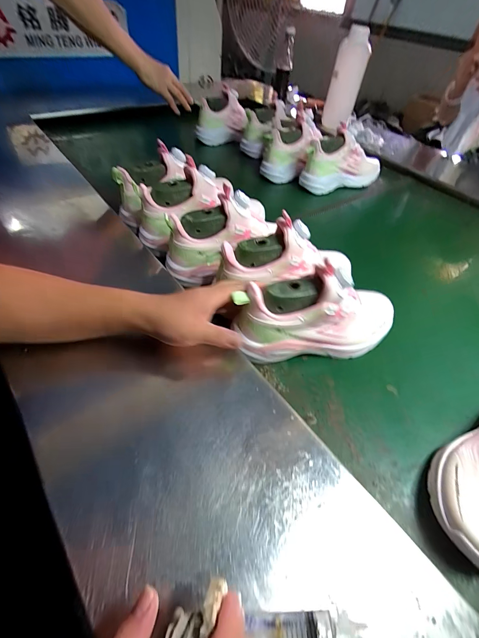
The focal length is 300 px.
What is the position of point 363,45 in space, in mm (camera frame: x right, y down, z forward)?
(366, -811, 876)

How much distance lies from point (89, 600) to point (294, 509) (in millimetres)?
172

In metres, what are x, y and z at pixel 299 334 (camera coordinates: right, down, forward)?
(0.076, 0.020, 0.378)

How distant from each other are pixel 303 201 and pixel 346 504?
68.6 cm

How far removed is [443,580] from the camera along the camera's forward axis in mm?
245

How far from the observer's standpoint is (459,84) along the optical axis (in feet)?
2.994

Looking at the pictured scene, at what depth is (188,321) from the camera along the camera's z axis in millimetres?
322

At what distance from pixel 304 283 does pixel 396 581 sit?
0.929ft

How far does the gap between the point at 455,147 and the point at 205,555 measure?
117.2cm

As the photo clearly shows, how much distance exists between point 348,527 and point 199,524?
0.133 m

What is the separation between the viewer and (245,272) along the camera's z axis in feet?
1.322

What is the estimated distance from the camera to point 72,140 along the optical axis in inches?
36.57

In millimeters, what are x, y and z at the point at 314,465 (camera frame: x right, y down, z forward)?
(75, 146, 294)

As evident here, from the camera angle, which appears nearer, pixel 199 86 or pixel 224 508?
pixel 224 508

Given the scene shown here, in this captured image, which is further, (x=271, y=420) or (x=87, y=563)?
(x=271, y=420)

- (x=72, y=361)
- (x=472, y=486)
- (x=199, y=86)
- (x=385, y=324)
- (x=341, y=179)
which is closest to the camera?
(x=472, y=486)

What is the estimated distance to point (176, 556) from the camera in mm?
239

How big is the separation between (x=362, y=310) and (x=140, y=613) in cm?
37.6

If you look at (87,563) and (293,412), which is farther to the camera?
(293,412)

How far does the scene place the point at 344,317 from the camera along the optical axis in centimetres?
38.5

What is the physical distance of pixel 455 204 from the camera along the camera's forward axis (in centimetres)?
77.3

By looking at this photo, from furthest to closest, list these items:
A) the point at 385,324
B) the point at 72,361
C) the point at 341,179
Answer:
1. the point at 341,179
2. the point at 385,324
3. the point at 72,361

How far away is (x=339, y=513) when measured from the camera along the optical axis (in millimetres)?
270
